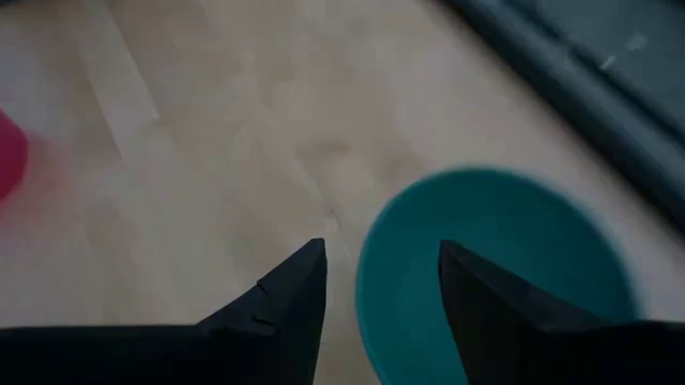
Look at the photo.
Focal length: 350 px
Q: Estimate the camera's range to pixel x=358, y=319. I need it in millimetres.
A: 181 mm
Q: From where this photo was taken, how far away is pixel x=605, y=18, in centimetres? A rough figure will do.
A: 36 cm
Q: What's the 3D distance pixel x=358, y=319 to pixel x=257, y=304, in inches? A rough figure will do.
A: 5 in
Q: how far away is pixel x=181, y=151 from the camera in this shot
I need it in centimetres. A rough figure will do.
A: 30 cm
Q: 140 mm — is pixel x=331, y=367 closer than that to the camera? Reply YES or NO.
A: NO
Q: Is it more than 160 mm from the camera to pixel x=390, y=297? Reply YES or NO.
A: YES
